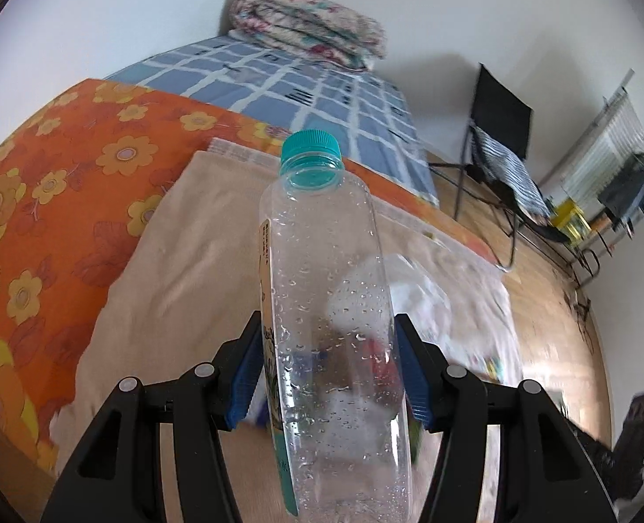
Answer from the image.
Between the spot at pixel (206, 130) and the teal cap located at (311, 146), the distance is 392 millimeters.
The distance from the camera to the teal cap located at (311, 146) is 121 millimeters.
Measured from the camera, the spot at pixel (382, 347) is 95 millimeters away.
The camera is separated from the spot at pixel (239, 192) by 341 millimeters.
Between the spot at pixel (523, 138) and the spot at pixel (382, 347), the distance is 1858 millimeters.
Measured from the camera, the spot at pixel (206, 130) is 408 millimeters away.
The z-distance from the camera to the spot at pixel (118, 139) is 319 millimeters.
